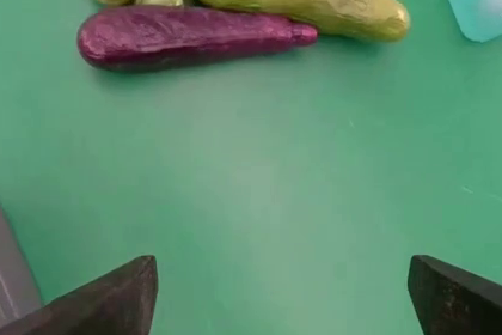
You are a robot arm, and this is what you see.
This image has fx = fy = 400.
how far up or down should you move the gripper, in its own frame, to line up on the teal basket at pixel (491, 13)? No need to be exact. Move the gripper 9 cm up.
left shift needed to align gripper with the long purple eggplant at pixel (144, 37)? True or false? True.
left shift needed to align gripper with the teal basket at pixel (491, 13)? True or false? False.
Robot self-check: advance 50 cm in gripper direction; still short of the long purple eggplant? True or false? False.
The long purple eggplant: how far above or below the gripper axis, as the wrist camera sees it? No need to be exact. Jog 7 cm up.
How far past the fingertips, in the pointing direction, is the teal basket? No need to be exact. About 24 cm.
